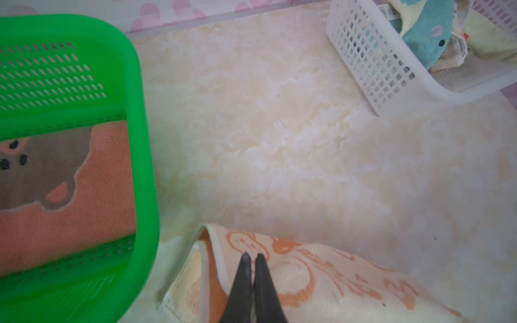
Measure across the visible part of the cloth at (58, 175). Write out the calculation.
Real size ≈ 13.3 cm
Edges: (51, 132), (72, 253)
Apparent size = √((72 - 51)² + (253 - 132)²) = 123 px
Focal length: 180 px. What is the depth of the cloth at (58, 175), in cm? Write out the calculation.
Distance from the camera = focal length × real size / apparent size = 180 × 13.3 / 123 = 19.5 cm
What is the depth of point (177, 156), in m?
0.248
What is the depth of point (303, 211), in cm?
24.6
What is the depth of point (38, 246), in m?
0.181
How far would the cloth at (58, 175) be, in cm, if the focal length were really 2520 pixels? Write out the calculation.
Distance from the camera = focal length × real size / apparent size = 2520 × 13.3 / 123 = 272.5 cm
